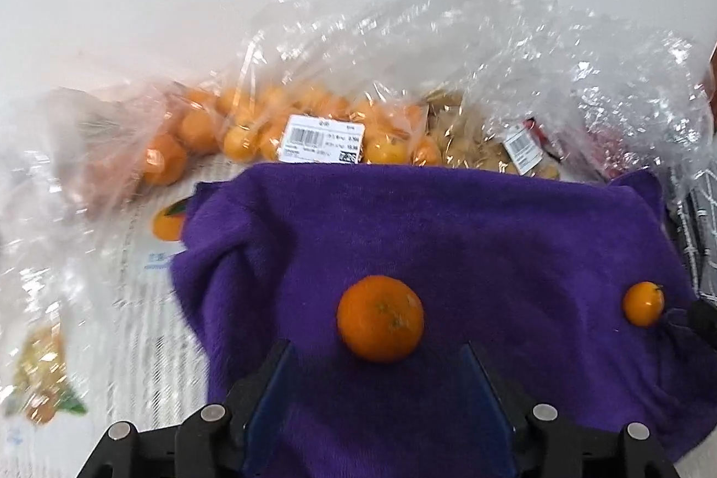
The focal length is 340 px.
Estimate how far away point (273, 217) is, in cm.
18.9
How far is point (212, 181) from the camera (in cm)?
22.5
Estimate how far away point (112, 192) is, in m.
0.165
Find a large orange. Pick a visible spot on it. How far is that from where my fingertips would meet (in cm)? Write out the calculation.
Where the fingertips would meet: at (378, 348), depth ≈ 13.1 cm
Large orange: at (379, 316), depth ≈ 15.0 cm
Forward = object depth − fingertip depth = 15.0 − 13.1 = 1.9 cm
Right of the fingertips ≈ 0.0 cm
Down from the fingertips ≈ -1.0 cm
Total distance = √(forward² + right² + down²) = √(1.9² + 0.0² + (-1.0)²) = 2.1 cm
